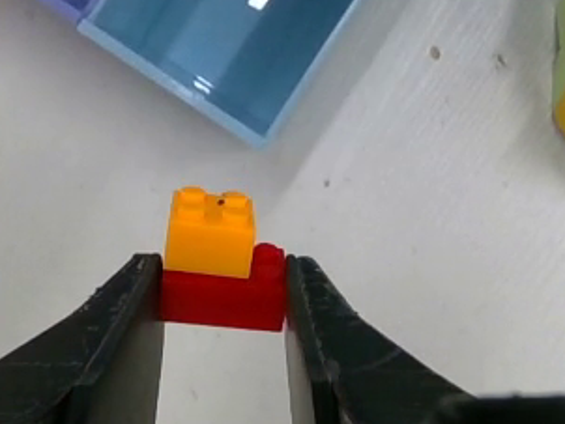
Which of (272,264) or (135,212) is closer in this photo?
(272,264)

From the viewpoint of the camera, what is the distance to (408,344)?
320mm

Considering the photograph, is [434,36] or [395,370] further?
[434,36]

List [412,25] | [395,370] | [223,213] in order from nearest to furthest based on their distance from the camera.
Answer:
1. [395,370]
2. [223,213]
3. [412,25]

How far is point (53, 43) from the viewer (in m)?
0.314

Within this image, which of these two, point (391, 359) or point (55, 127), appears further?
point (55, 127)

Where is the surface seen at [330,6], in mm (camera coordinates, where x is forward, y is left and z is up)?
(303, -20, 86)

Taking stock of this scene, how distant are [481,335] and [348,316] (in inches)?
8.88

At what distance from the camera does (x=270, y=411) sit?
32.7cm

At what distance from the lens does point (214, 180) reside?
12.47 inches

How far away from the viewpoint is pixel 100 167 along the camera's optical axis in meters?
0.318

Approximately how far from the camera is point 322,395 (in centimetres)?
8.0

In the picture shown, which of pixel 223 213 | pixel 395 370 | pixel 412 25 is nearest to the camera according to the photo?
pixel 395 370

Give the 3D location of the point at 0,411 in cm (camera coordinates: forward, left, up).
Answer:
(7.3, 2.9, -2.0)

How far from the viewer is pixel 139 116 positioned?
1.034ft

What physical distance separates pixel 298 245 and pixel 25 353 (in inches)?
8.96

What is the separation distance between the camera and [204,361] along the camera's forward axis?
32.6 centimetres

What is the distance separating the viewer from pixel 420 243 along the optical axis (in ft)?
1.035

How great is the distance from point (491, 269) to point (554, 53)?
0.308 ft

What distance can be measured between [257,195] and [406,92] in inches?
3.02

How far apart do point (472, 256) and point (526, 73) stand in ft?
0.261

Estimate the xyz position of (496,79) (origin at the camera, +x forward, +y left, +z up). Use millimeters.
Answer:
(307, -89, 55)

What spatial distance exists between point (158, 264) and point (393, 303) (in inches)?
7.73
